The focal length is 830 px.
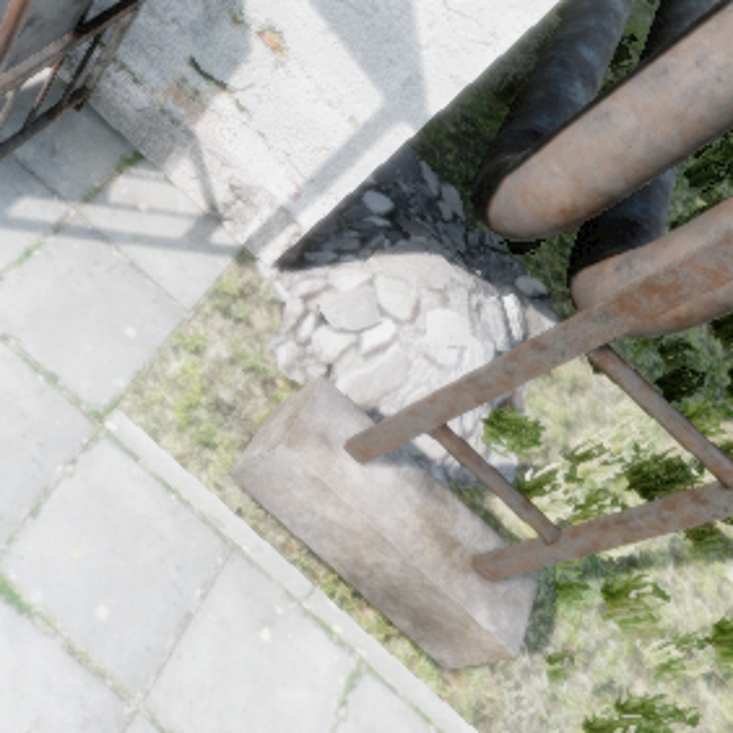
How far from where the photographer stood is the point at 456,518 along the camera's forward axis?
5.12m

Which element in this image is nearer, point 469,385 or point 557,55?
point 469,385

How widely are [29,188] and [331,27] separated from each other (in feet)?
6.84

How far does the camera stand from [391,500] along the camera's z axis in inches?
191

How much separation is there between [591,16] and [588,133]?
140 inches

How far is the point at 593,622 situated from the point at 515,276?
111 inches

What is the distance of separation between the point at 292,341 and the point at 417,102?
184 centimetres

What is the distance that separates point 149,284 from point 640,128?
9.74 ft

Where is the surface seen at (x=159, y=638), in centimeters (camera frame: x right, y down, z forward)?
(-108, 138, 432)

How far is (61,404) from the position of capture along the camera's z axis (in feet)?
14.5

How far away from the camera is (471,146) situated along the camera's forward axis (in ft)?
26.6

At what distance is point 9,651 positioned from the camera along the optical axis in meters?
3.82

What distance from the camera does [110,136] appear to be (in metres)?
5.39

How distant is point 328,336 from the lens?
18.7ft

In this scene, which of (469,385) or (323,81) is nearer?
(469,385)

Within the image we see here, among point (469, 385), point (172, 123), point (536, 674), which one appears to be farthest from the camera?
point (536, 674)

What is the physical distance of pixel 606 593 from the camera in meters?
6.51

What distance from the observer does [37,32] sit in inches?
182

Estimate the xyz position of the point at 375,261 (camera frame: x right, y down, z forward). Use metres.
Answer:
(0.03, -0.76, 5.97)

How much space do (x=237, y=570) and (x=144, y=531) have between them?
1.95ft

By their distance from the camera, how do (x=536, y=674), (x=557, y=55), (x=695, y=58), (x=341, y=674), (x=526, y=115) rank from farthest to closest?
(x=557, y=55)
(x=526, y=115)
(x=536, y=674)
(x=341, y=674)
(x=695, y=58)

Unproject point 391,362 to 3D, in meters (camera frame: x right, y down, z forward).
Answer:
(0.13, -0.05, 5.81)
